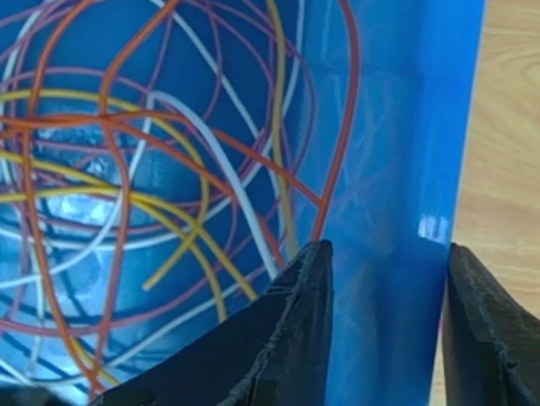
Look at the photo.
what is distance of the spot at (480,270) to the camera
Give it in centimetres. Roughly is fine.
13 cm.

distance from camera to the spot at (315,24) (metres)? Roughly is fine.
0.22 m.

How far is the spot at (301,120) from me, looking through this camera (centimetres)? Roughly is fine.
22 cm.

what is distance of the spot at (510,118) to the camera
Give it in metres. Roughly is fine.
0.25 m.

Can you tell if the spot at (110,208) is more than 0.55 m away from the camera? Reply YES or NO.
NO.

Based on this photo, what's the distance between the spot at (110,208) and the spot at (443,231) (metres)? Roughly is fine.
0.13 m.

